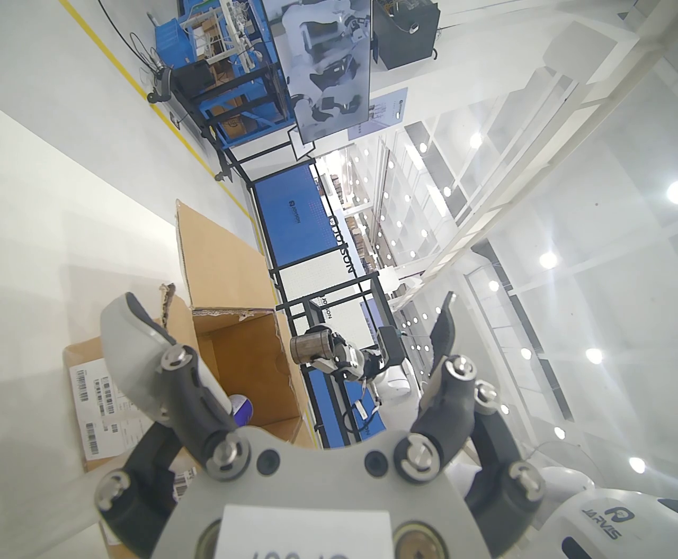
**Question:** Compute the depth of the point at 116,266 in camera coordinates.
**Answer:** Close to 0.363 m.

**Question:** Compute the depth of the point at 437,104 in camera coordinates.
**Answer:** Close to 3.613 m.

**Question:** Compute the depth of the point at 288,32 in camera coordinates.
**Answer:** Close to 1.839 m.

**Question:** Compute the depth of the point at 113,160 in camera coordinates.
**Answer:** Close to 1.314 m.

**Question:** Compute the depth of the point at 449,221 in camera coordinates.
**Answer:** Close to 4.885 m.

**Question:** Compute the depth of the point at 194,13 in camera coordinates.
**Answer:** Close to 2.639 m.

